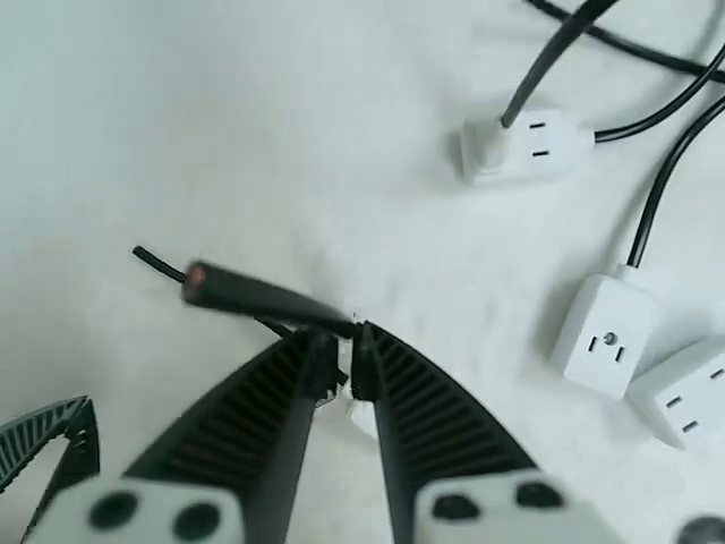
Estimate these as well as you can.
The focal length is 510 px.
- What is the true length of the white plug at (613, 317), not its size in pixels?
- 5.5 centimeters
